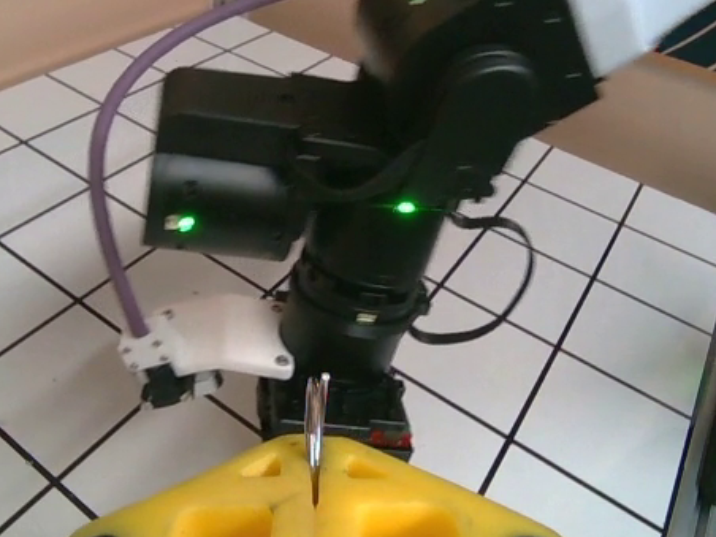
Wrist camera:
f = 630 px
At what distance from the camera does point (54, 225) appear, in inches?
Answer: ~19.5 inches
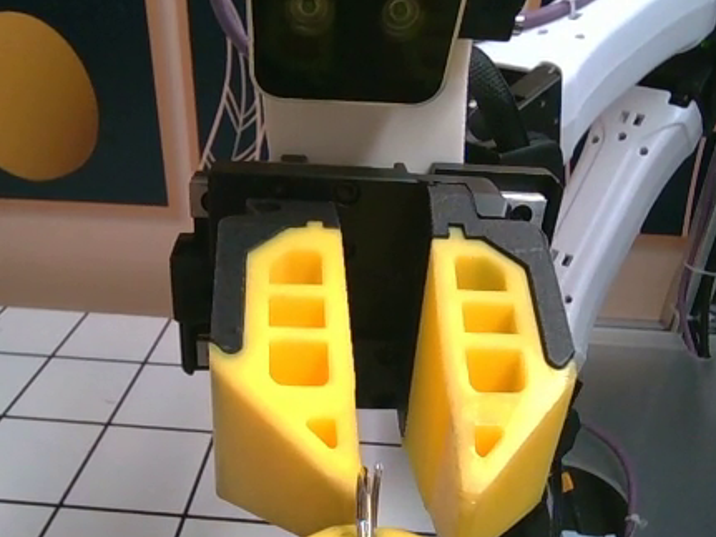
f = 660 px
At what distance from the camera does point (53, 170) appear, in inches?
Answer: ~30.2 inches
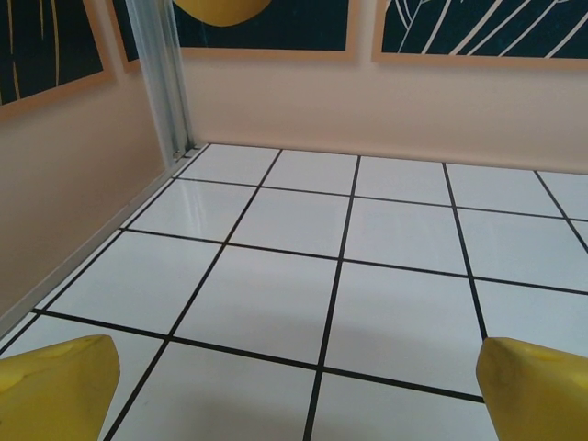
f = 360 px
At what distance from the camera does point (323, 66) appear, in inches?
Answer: ~17.6 inches
